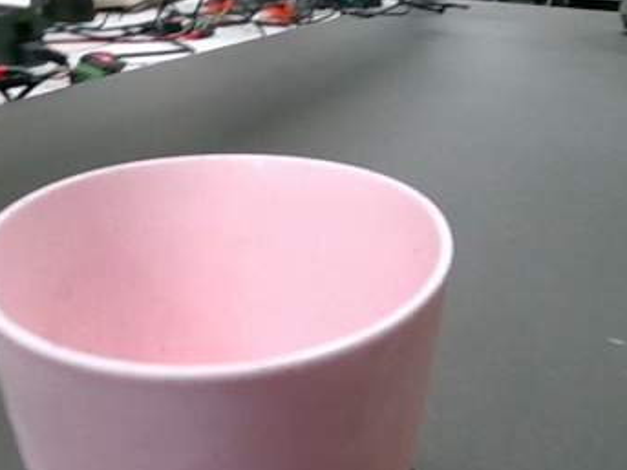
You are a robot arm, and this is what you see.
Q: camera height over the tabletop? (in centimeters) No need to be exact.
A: ~12 centimeters.
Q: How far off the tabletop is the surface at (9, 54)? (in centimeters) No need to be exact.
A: ~2 centimeters.
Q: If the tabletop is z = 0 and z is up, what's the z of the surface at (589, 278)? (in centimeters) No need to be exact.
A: ~0 centimeters.
